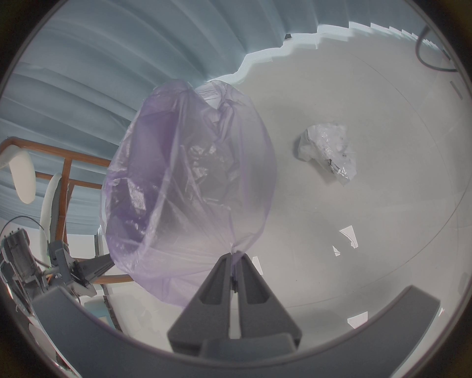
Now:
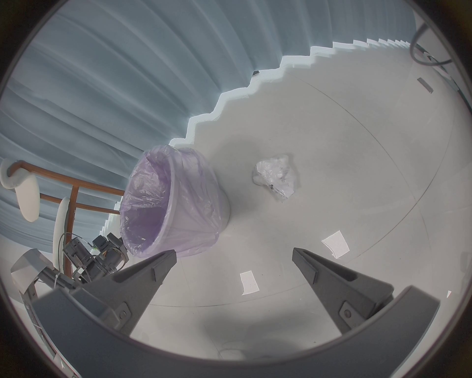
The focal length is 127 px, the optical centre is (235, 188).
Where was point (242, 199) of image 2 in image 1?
[279, 178]
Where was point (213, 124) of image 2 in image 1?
[237, 87]
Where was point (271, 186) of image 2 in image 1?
[328, 161]
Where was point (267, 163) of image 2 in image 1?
[323, 128]
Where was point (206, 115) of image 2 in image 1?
[228, 76]
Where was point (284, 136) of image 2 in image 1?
[333, 103]
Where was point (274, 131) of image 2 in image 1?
[320, 96]
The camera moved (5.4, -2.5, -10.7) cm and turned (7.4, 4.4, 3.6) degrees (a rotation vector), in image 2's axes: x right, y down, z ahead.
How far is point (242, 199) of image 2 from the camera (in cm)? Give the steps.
Same point in image 1: (279, 178)
Lens distortion: small
Corrected for the turn = (279, 178) rotated by (-7.4, -4.4, -3.6) degrees = (268, 192)
Disparity in x = 268 - 242 = 26 px
Pixels from centre = 268 - 235 = 33 px
Depth = (focal length × move right - pixels from centre × move ahead) / disparity = (127 × 5.4 - 33 × (-10.7)) / 26 = (685.8 - (-353.1)) / 26 = 1038.9 / 26 = 40.0 cm
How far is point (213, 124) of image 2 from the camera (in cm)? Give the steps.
Same point in image 1: (237, 87)
Lens distortion: too large to triangulate
Depth ≈ 55.3 cm
